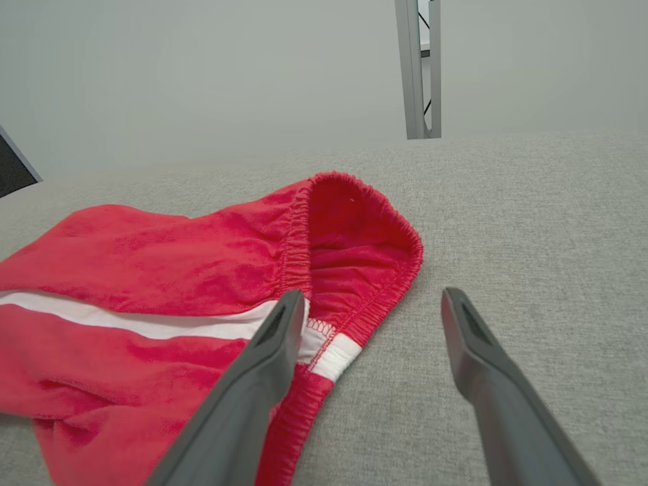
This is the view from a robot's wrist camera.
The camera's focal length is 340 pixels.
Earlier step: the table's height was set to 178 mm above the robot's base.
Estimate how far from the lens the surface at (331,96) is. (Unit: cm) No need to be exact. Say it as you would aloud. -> Sixty-one centimetres.
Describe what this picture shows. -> A red garment with a white stripe lies loosely on a grey fabric surface, with two dark gripper fingers in front and pale panels behind.
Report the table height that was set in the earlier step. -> 178 mm
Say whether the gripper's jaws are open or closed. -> The jaws are open, with a gap between them.
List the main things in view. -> Red and white garment, grey fabric surface, gripper jaws, pale panels
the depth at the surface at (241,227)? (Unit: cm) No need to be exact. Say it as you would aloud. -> Twenty centimetres.
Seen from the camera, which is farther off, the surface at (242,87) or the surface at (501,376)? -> The surface at (242,87).
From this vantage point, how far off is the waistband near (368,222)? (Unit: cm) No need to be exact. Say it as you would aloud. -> Eighteen centimetres.
